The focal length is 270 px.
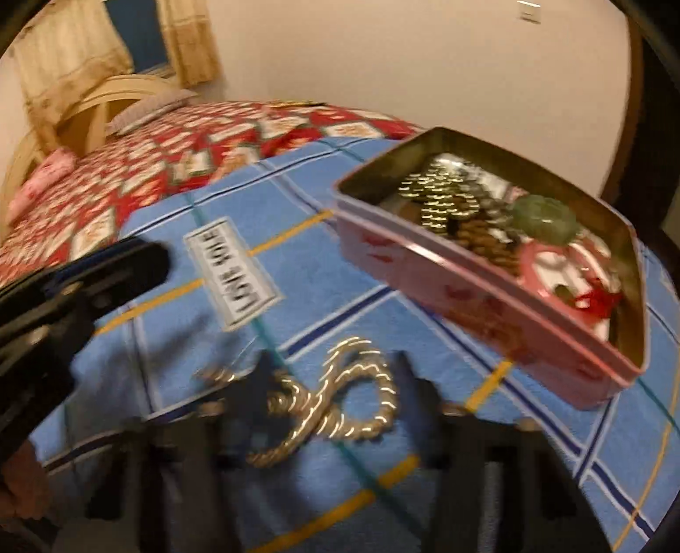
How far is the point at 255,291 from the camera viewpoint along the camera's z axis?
15.8 centimetres

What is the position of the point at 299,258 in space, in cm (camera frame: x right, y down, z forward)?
(-2.7, -1.2, 17.5)

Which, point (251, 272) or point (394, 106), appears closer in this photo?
point (251, 272)

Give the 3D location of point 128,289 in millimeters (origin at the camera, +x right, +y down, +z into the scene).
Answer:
(-76, 4, 75)

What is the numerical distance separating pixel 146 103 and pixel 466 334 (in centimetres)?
197.9

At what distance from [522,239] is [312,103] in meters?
0.582

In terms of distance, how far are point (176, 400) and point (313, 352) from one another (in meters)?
0.079

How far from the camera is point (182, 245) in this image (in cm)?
18.0

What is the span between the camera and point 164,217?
195 millimetres

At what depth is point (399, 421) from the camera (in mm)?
104

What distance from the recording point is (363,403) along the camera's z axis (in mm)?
112

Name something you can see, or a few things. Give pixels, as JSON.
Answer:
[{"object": "looped silver chain", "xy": [337, 407]}]

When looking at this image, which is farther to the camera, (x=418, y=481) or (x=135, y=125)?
(x=135, y=125)

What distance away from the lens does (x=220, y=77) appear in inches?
61.53

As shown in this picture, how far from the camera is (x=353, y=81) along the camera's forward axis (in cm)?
130.4

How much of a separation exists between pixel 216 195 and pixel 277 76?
212.9 centimetres

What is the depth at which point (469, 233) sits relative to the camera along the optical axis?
15.1 centimetres

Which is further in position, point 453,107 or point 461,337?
point 453,107
